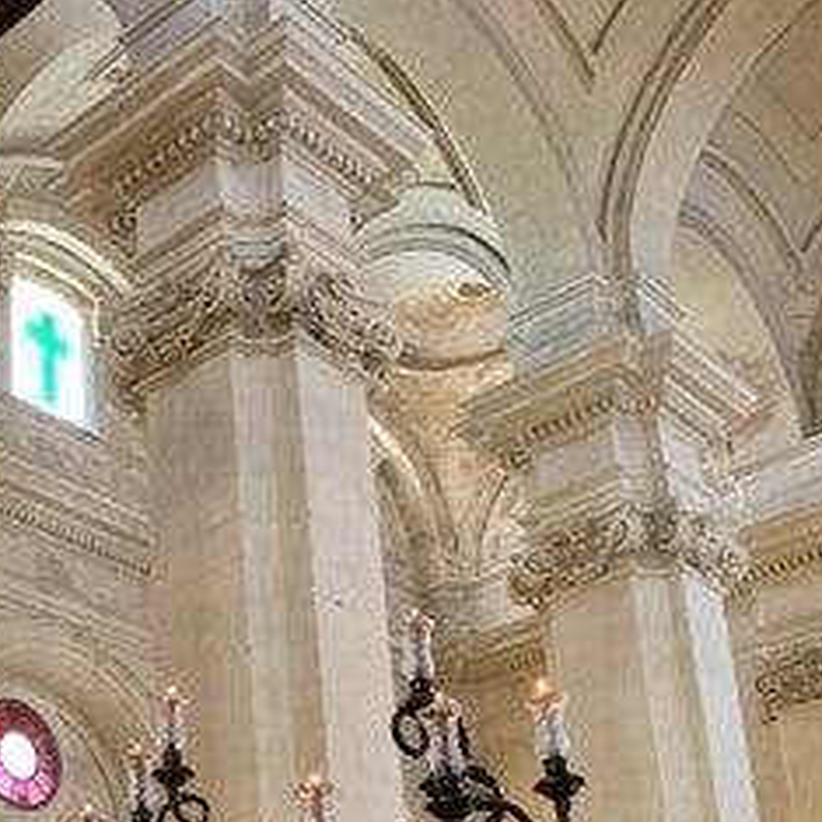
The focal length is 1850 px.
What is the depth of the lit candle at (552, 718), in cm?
604.3
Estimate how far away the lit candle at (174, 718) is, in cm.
682.0
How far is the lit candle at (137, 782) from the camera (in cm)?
682.4
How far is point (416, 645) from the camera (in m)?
6.230
